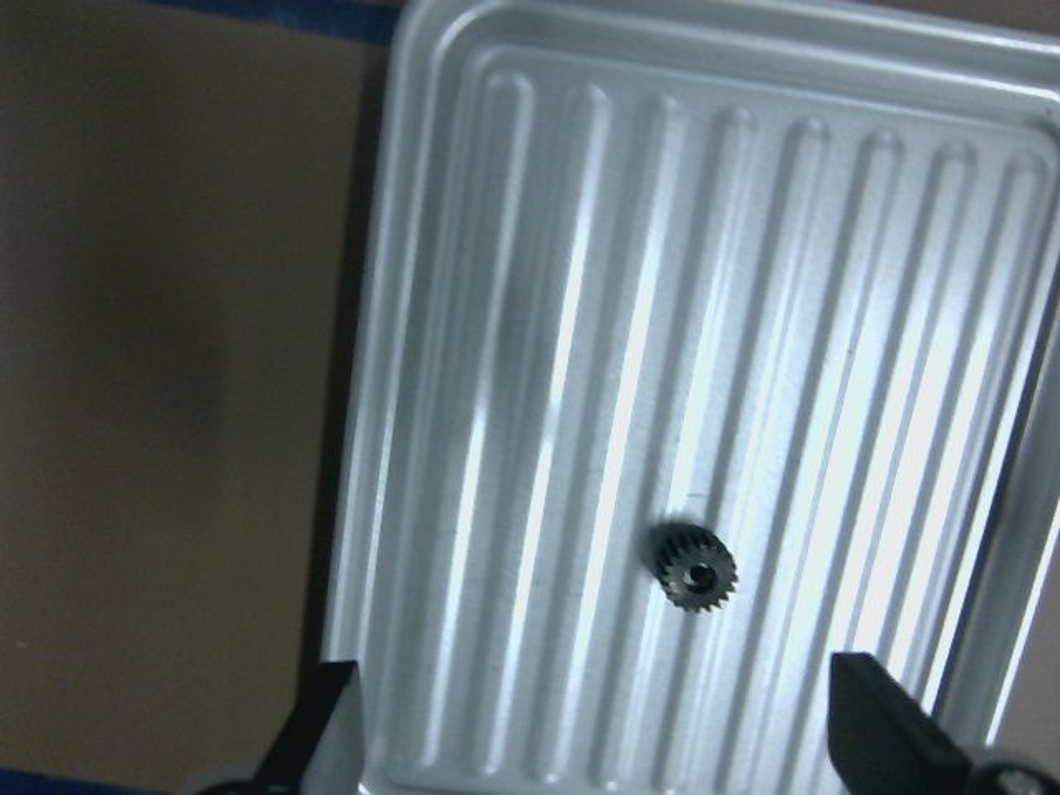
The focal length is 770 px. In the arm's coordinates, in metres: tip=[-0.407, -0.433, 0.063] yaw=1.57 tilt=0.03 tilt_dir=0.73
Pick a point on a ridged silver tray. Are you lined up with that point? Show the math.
Ridged silver tray: at (716, 257)
Spot straight below the gripper: (568, 560)
Offset right in the picture ≈ 0.042 m
Offset up in the picture ≈ 0.088 m
Picture right, in the arm's axes = (cos(yaw), sin(yaw)) = (cos(1.57), sin(1.57)) = (0.001, 1.000)
Picture up, in the arm's axes = (-sin(yaw), cos(yaw)) = (-1.000, 0.001)
Move = offset right × picture right + offset up × picture up = 0.042 × (0.001, 1.000) + 0.088 × (-1.000, 0.001) = (-0.088, 0.042) m
Target = tip + move = (-0.407, -0.433) + (-0.088, 0.042) = (-0.495, -0.391) m
Length of the move = √((-0.088)² + 0.042²) = 0.098 m
Lined up (within 0.02 m)? 0.098 ≥ 0.02, so no
